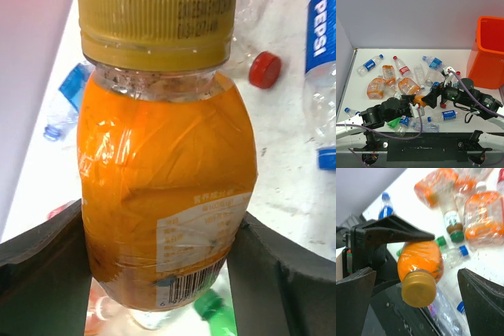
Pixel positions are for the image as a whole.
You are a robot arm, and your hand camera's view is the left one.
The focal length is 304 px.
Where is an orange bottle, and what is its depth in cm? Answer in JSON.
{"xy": [162, 174], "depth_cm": 7.8}
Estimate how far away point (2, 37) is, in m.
0.615
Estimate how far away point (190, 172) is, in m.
0.080
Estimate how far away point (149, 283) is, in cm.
10.5
